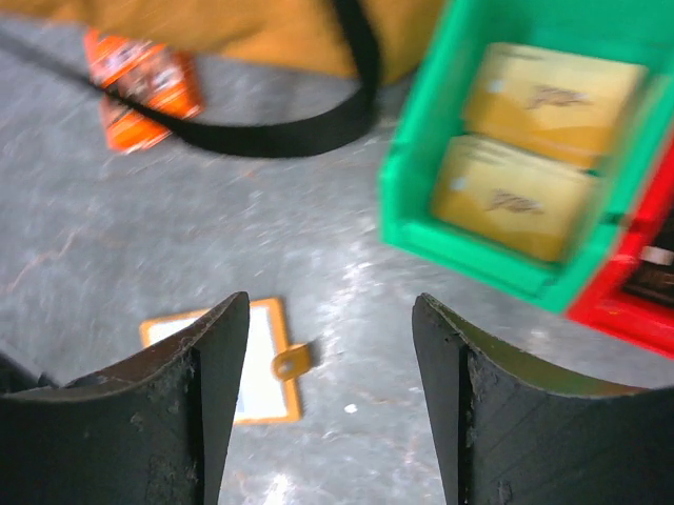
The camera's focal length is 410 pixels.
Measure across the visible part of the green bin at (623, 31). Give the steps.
Physical span ~ 12.1 cm
Edges: (417, 78), (650, 170)
Span in pixels = sqrt((650 - 417)**2 + (170 - 78)**2) = 251 px
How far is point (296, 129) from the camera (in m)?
0.334
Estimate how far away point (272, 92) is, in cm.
35.4
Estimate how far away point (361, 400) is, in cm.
32.4
